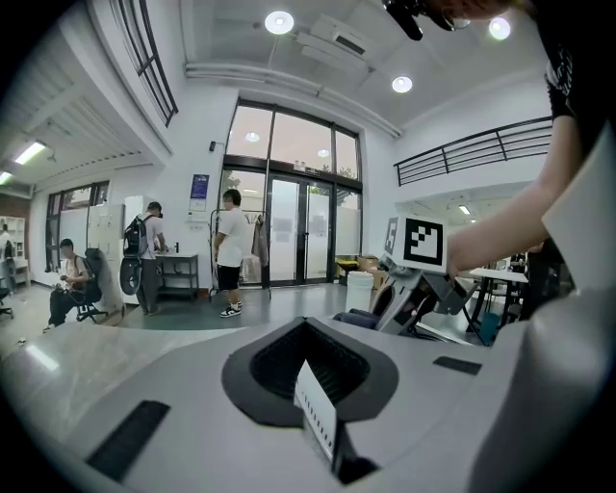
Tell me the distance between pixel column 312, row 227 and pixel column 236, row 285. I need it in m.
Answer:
2.08 m.
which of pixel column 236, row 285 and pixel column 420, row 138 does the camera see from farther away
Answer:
Pixel column 420, row 138.
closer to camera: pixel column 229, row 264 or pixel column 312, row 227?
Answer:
Pixel column 229, row 264.
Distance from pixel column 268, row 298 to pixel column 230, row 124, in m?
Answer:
3.59 m.
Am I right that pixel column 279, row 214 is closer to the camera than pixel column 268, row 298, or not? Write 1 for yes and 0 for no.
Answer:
0
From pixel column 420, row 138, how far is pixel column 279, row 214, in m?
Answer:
4.60 m.
